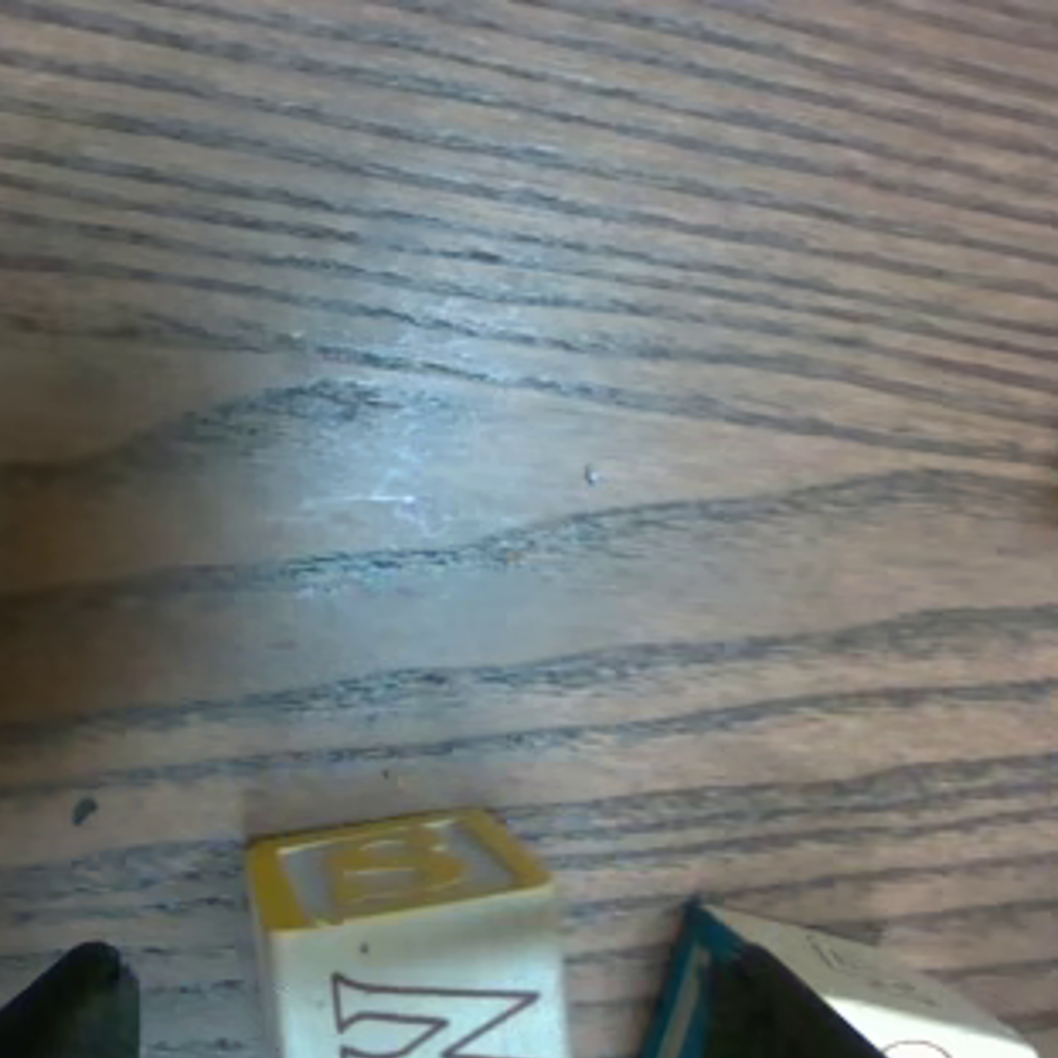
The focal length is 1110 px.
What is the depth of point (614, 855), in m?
0.143
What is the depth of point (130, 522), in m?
0.128
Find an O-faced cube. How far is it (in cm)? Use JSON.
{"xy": [403, 903], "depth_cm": 11.0}
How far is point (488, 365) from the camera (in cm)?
13.4
